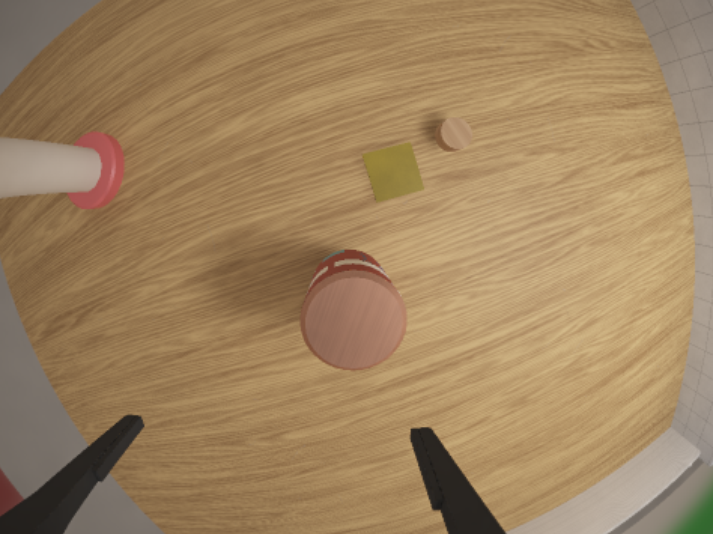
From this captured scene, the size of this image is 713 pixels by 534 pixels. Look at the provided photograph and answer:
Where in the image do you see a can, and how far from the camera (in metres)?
(352,312), 0.213 metres

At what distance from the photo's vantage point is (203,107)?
0.279m

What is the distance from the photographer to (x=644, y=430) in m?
0.415

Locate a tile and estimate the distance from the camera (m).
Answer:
(393, 172), 0.301 m

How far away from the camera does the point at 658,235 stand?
335 mm

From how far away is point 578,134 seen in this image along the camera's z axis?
0.996 ft

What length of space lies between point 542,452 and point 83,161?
70.9 centimetres

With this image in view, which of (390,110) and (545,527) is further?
(545,527)

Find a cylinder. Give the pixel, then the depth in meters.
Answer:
(453,134), 0.280 meters

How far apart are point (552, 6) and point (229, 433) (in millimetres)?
697

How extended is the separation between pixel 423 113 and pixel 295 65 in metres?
0.137

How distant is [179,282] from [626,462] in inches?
34.62

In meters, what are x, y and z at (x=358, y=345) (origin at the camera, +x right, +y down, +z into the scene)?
(0.002, 0.054, 0.218)

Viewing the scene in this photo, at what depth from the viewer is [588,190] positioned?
12.48 inches

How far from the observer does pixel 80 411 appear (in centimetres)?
33.9

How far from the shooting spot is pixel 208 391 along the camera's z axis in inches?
13.32

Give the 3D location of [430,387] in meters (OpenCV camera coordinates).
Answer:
(0.087, 0.139, 0.351)

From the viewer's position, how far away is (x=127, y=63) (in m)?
0.259
